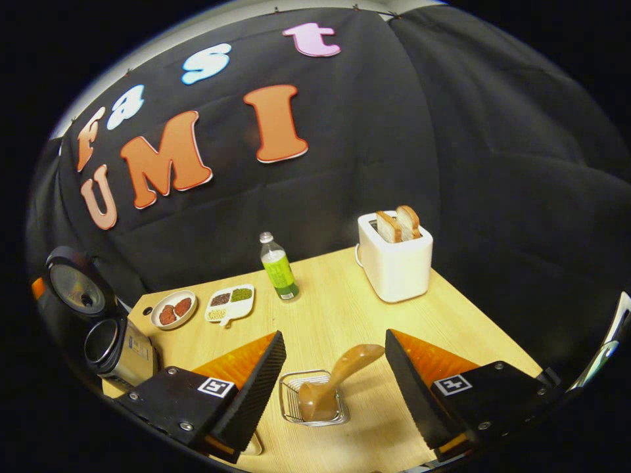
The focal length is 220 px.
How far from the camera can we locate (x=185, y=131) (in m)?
0.51

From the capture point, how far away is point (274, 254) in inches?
18.99

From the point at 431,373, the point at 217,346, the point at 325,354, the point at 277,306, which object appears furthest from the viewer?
the point at 277,306

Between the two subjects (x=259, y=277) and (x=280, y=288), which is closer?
(x=280, y=288)

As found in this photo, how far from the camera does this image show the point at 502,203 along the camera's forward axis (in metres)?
0.44

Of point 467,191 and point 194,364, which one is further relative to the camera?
point 467,191

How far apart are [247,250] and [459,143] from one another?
857 mm

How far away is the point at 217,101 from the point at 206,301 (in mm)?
739

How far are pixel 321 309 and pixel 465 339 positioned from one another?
33.1cm

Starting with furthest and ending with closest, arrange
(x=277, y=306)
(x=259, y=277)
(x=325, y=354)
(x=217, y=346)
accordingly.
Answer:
(x=259, y=277) → (x=277, y=306) → (x=217, y=346) → (x=325, y=354)

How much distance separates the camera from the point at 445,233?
731 mm

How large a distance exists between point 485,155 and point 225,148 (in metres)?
0.81

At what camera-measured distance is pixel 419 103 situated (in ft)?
1.82

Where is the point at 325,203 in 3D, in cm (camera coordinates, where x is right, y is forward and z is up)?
(3.3, 69.2, 12.3)

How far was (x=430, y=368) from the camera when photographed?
76mm

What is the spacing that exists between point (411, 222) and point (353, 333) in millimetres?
281

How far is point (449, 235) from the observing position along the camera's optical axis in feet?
2.32

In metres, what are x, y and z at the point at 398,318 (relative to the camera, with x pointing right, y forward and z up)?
(0.169, 0.380, -0.194)

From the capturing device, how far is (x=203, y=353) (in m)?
0.39

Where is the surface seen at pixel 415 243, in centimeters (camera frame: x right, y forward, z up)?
(18.8, 36.6, -1.4)

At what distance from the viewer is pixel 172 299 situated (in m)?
0.62

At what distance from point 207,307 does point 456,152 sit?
3.255ft
